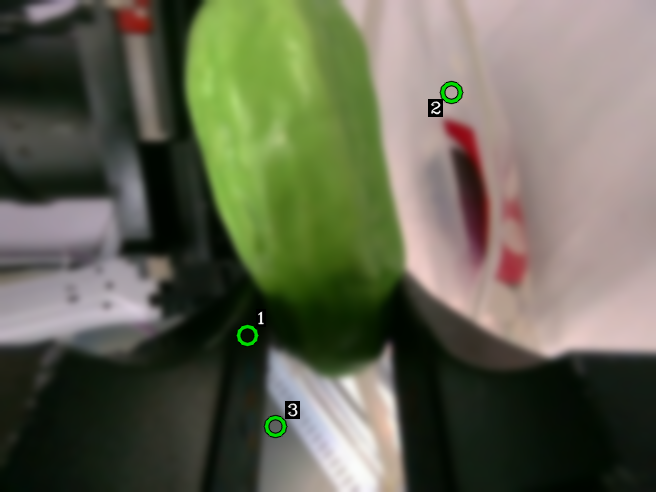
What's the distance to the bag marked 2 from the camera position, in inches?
16
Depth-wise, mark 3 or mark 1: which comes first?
mark 1
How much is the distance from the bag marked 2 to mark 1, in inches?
14
